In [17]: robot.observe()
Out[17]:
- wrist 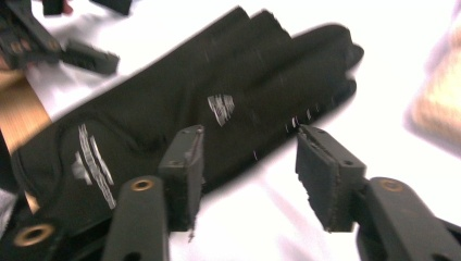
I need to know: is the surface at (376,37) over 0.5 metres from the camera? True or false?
false

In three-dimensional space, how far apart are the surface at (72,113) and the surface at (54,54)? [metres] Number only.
0.048

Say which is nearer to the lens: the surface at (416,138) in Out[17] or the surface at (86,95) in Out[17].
surface at (416,138) in Out[17]

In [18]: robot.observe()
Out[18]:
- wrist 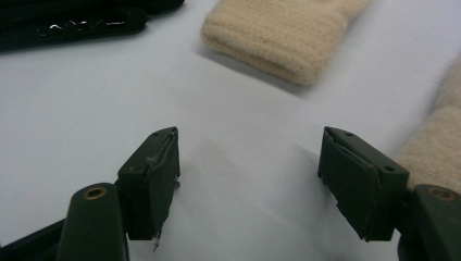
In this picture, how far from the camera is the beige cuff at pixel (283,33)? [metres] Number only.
0.124

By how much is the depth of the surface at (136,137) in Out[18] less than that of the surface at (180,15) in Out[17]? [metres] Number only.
0.131

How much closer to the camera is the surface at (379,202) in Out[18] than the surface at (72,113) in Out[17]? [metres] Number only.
0.134

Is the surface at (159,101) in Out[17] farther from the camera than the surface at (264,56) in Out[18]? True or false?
true

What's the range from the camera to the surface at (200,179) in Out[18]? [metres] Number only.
0.105

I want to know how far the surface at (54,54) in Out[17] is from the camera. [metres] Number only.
0.178

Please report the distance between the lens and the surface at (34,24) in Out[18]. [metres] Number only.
0.143

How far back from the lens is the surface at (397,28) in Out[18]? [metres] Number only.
0.156

